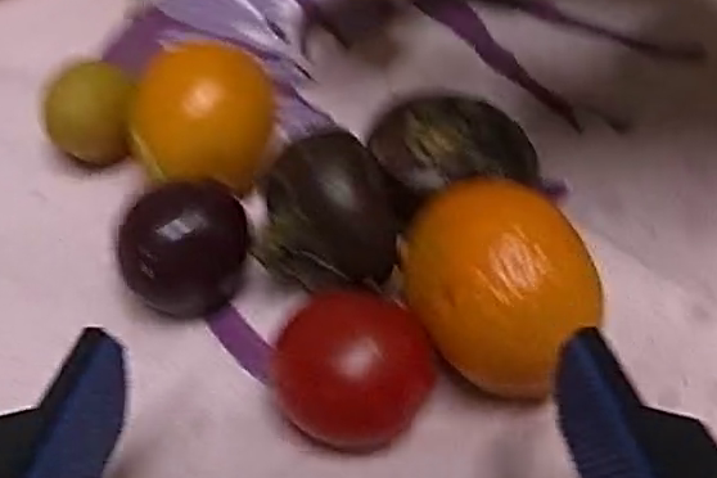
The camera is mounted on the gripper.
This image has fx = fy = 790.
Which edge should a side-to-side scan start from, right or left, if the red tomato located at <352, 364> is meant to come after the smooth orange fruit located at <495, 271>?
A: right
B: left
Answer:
A
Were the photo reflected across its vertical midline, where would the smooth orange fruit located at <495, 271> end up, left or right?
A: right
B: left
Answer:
B
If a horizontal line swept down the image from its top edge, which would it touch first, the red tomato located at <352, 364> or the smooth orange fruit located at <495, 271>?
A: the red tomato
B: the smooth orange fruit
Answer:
B
